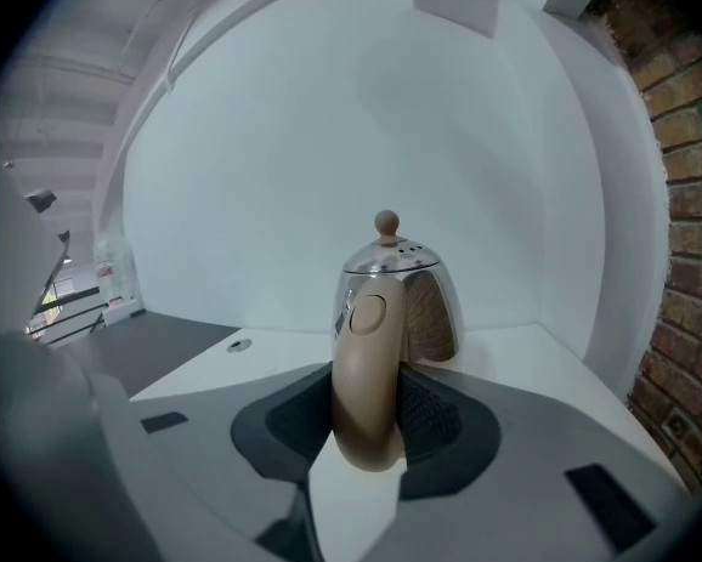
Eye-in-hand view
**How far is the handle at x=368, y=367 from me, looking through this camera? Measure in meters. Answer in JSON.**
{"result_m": 0.090}

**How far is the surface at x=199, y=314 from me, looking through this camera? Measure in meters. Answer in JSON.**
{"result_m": 0.632}

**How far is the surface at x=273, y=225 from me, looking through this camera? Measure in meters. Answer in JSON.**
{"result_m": 0.420}

